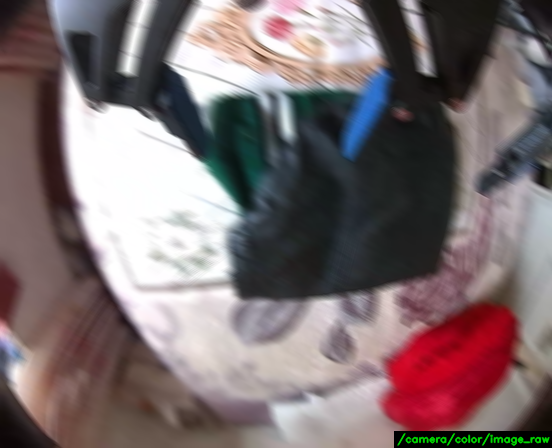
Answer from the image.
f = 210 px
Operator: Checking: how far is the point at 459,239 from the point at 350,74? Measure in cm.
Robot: 58.0
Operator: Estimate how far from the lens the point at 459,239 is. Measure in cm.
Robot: 48.2
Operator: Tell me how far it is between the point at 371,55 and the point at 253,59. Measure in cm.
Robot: 19.9
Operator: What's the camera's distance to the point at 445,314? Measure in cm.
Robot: 61.2
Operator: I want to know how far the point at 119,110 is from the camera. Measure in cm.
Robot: 24.5
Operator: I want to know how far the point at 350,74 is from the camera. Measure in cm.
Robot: 27.6
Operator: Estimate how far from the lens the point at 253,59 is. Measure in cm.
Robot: 25.9
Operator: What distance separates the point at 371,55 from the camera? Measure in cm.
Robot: 26.5
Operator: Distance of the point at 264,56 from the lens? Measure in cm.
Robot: 25.7
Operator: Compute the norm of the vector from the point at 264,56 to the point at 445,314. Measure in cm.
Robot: 104.7
